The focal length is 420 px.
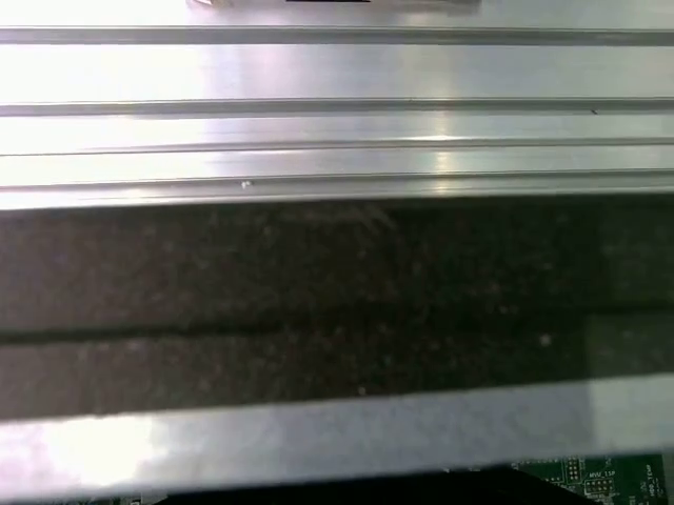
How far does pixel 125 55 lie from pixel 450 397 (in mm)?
240

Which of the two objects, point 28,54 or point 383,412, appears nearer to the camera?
point 383,412

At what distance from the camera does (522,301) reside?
28 millimetres

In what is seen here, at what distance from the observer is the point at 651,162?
8.69 inches

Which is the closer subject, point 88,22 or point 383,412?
point 383,412

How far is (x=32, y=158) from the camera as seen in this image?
200 millimetres

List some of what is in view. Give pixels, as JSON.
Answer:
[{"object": "dark speckled band", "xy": [337, 296]}]

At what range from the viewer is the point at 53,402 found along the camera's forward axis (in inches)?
1.04

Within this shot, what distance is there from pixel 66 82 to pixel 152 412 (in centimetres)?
23.6

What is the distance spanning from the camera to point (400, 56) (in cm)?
21.7

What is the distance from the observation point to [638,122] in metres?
0.222

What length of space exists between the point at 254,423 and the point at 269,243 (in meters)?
0.012

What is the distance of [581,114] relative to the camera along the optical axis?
8.66 inches

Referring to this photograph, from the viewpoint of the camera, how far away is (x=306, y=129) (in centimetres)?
21.1

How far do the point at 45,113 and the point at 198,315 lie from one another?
0.762ft

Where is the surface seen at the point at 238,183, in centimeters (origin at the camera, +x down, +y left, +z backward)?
(-3.8, 4.9, -21.0)

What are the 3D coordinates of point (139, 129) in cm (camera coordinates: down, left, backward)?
(-6.3, 9.7, -20.4)

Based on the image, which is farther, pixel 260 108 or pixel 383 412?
pixel 260 108
